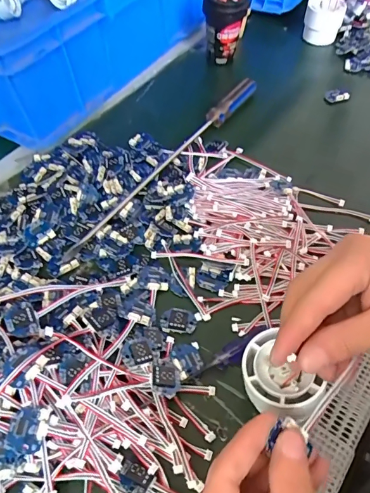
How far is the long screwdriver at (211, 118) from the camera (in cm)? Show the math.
Edge pixels: (63, 259), (254, 80)
Real span parallel to the image plane ≈ 29.2 cm
Apparent span = √((254 − 63)² + (259 − 80)²) = 262 px
Focal length ≈ 390 px
Distance from the camera = focal length × real span ÷ apparent span = 390 × 29.2 ÷ 262 = 43.5 cm
